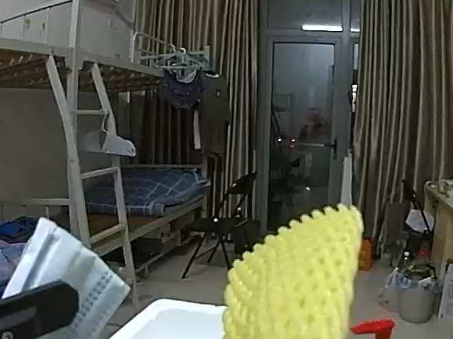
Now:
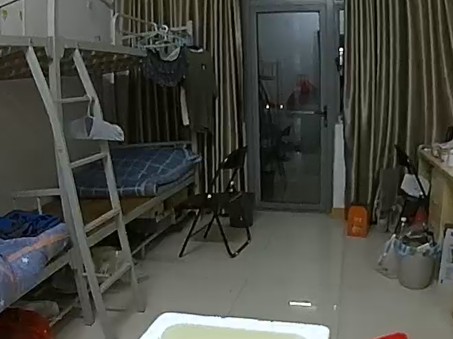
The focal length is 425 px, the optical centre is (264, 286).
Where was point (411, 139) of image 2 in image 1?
[419, 175]
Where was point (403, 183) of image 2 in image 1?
[408, 218]
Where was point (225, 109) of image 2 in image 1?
[236, 136]
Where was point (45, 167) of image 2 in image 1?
[56, 179]
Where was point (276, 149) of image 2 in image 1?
[285, 180]
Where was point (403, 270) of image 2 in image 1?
[403, 303]
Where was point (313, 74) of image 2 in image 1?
[325, 108]
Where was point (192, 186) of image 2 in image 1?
[200, 210]
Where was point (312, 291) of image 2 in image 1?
hidden
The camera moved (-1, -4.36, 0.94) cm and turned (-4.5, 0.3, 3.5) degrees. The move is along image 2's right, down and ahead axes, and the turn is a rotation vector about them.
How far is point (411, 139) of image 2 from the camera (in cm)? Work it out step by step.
Match in image 1: (419, 175)
Lens distortion: too large to triangulate
Estimated depth: about 338.7 cm
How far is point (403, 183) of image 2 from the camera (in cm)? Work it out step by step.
Match in image 1: (408, 218)
Lens distortion: too large to triangulate
Estimated depth: about 299.9 cm
